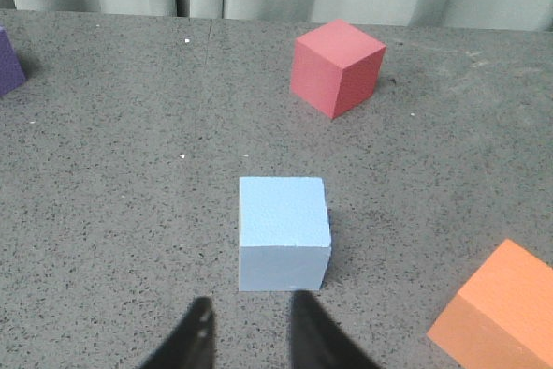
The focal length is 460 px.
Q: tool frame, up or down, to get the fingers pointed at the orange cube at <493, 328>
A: Down
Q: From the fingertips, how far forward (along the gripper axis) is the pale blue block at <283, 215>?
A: 185 mm
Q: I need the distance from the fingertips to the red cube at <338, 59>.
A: 351 mm
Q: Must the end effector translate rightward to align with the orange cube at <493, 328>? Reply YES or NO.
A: YES
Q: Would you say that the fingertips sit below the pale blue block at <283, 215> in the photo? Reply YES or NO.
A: YES
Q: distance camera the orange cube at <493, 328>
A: 265 mm
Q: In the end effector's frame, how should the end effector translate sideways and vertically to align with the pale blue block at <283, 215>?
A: Right by 18 mm and down by 44 mm
